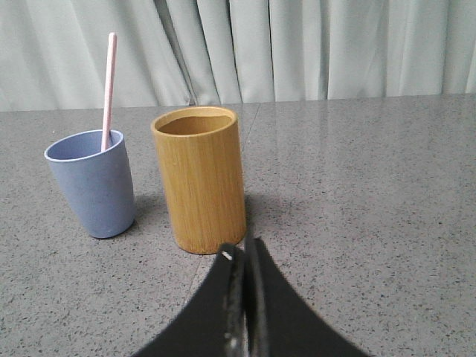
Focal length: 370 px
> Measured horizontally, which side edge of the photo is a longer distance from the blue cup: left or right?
Right.
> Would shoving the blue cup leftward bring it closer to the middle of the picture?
No.
